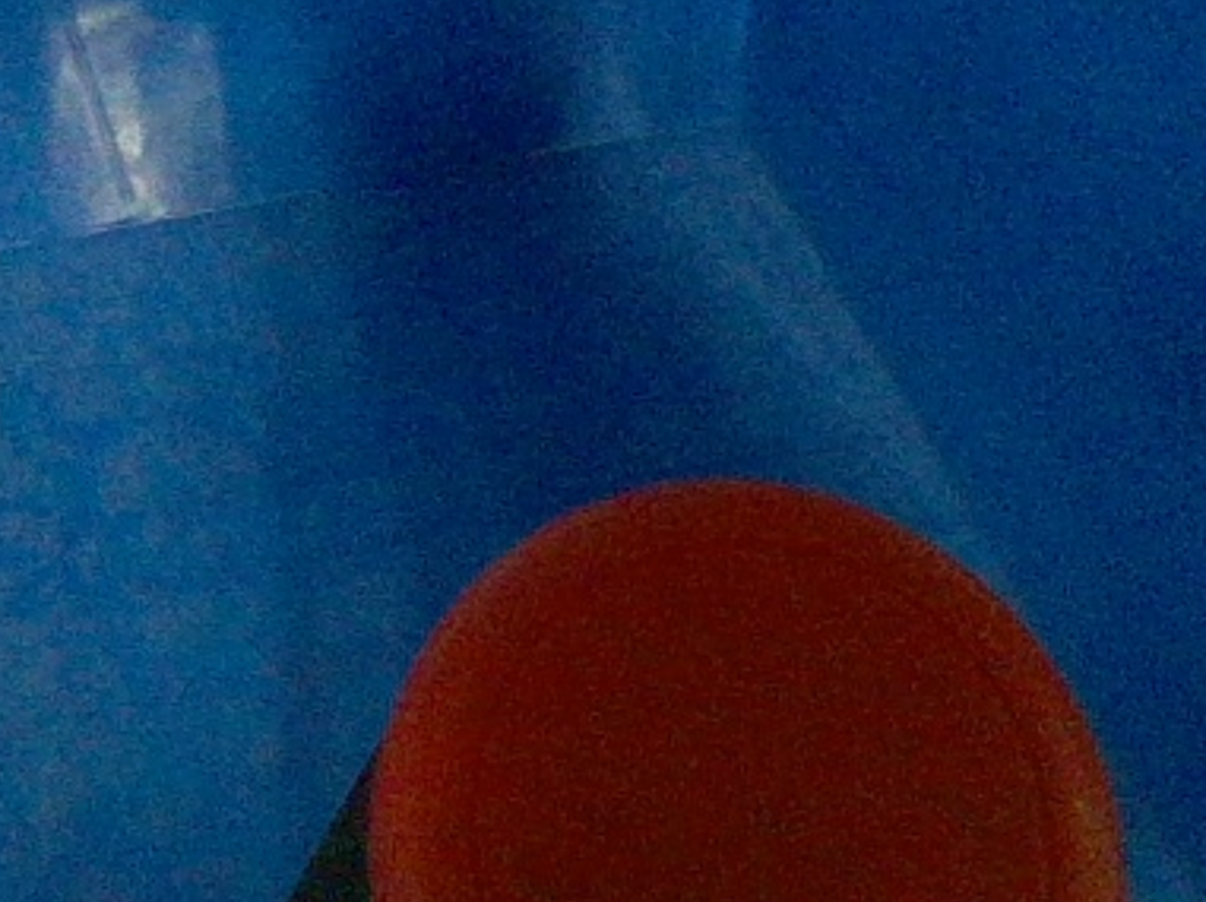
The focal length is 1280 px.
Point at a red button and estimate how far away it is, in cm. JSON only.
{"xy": [754, 830], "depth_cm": 6.4}
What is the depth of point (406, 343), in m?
0.41
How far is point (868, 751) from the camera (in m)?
0.07
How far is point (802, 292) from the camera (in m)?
0.42
